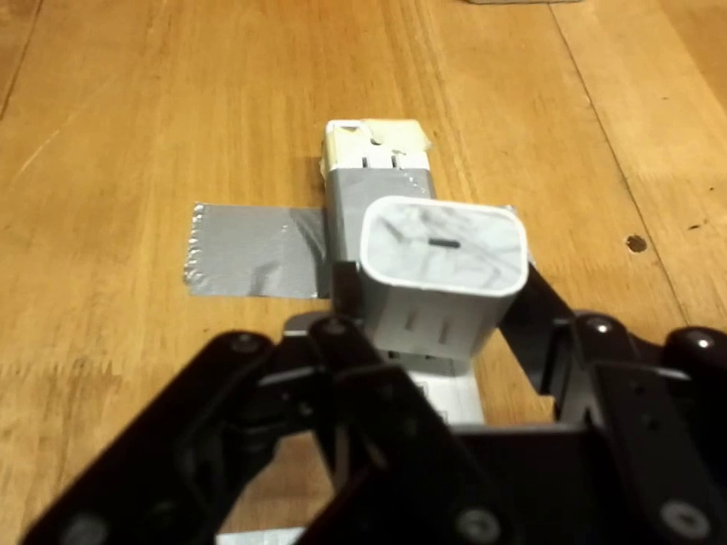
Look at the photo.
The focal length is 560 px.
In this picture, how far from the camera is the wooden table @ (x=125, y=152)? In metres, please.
0.261 metres

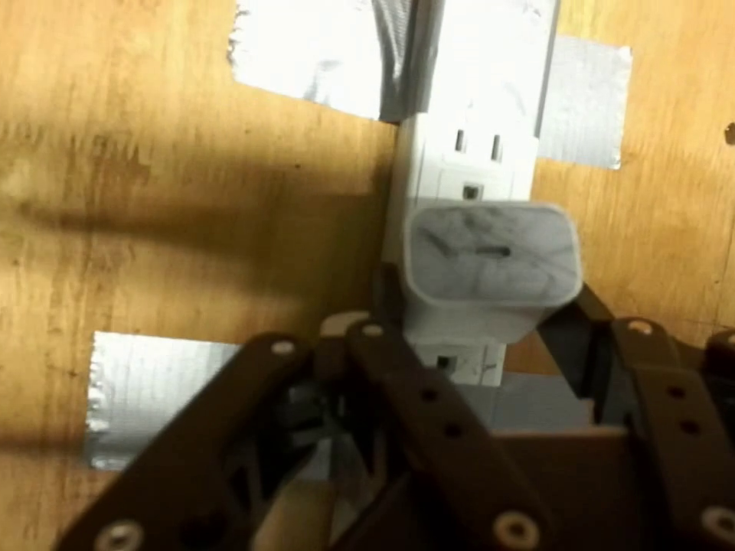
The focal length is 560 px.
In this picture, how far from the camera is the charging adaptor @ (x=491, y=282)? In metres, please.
0.140 metres

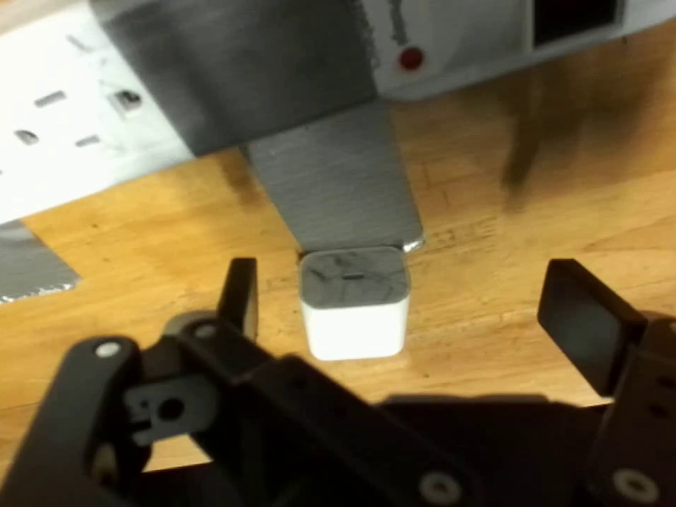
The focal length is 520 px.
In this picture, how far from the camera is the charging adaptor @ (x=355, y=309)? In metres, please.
0.190 metres

